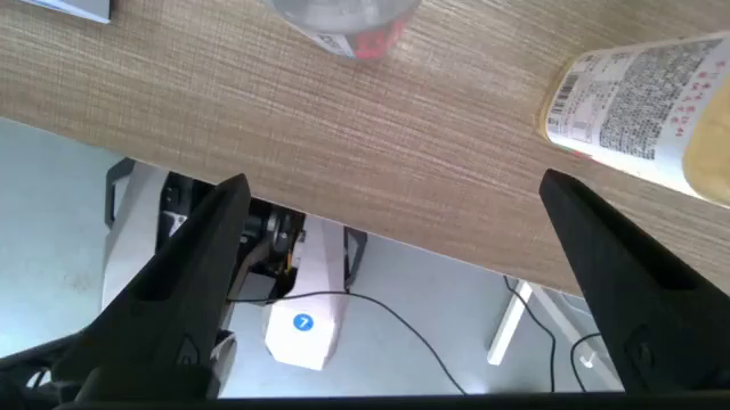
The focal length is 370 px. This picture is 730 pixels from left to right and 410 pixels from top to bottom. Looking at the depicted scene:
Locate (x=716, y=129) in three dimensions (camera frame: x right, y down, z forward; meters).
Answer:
(0.108, -0.023, 0.110)

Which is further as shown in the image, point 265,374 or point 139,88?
point 265,374

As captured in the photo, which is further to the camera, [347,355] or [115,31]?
[347,355]

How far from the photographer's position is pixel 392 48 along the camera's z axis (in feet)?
0.711

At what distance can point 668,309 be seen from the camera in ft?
0.224

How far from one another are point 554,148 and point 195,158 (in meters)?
0.233

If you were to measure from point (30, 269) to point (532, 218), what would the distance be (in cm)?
148.9

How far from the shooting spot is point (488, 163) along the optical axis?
0.237 m

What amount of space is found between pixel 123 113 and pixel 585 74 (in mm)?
272

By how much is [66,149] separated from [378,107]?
118.8cm

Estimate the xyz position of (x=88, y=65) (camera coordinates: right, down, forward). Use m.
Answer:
(-0.169, -0.086, 0.225)

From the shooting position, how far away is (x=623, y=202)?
0.244m

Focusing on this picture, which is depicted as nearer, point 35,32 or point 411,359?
point 35,32

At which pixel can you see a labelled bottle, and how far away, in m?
[645, 108], 0.141 m

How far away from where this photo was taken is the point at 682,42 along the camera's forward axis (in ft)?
0.477

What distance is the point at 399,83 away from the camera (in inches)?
8.80

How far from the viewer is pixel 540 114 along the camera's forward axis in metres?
0.227

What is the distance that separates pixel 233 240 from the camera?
0.105 metres
